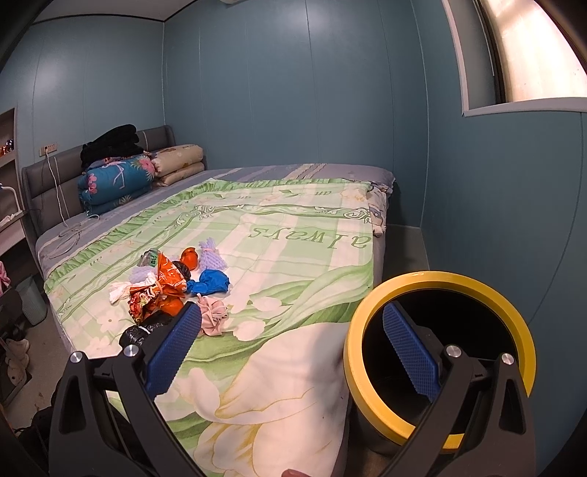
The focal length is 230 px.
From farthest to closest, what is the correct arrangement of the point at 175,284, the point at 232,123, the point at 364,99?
the point at 232,123, the point at 364,99, the point at 175,284

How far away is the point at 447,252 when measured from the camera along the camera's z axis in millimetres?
862

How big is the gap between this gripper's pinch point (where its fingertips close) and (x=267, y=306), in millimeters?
270

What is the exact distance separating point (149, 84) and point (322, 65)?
2.00 meters

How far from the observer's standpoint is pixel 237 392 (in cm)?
23.0

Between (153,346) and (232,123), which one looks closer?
(153,346)

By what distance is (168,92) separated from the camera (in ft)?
6.44

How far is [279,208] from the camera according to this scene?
80.1 centimetres

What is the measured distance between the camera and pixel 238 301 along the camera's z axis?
400 millimetres

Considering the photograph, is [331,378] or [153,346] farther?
[331,378]

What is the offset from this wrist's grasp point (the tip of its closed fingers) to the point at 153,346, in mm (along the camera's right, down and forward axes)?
(-56, 6, -61)

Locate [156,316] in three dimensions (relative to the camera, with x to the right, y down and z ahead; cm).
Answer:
(-23.4, 13.4, 31.8)

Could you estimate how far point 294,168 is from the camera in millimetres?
1658

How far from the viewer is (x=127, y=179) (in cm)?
128.1

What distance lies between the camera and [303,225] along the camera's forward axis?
2.163 ft

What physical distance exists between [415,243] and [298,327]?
4.565ft

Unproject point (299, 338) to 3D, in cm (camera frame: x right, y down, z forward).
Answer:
(0.9, 14.8, 31.0)

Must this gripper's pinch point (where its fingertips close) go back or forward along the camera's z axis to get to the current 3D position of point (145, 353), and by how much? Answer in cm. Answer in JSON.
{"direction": "back", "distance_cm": 6.5}

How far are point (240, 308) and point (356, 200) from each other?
0.60 m

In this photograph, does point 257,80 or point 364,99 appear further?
point 257,80

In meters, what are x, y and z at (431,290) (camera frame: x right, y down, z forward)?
(0.217, 0.081, 0.299)

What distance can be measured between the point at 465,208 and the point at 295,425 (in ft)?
2.88

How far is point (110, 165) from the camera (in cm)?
117.5

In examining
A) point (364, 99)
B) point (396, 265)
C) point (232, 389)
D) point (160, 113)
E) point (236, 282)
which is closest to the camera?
point (232, 389)

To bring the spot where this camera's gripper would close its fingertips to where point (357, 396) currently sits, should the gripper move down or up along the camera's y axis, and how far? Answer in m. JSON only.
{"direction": "down", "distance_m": 0.111}

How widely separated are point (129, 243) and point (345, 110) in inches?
63.62

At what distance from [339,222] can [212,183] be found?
889mm
